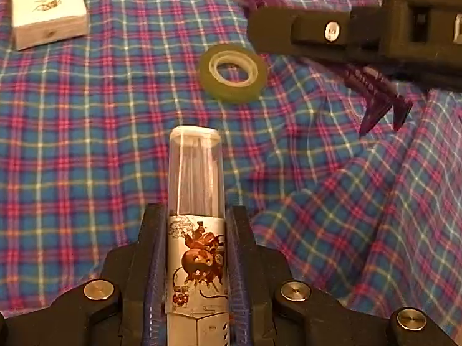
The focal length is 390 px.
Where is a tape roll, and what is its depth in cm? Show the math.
Pixel: (234, 74)
Endpoints: (198, 70), (267, 77)
Span in pixels = √((267 − 198)² + (77 − 70)²) = 69 px
Real span ≈ 4.7 cm
Distance = focal length × real span ÷ span in pixels = 390 × 4.7 ÷ 69 = 26.6 cm
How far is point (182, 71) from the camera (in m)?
0.262
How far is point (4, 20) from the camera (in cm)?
26.3
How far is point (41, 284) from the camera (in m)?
0.164
